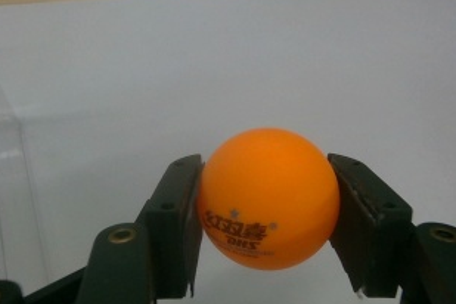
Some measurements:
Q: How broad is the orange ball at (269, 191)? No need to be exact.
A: The real width of the orange ball at (269, 191) is roughly 0.03 metres.
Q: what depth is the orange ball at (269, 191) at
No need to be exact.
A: The depth of the orange ball at (269, 191) is 0.07 metres.
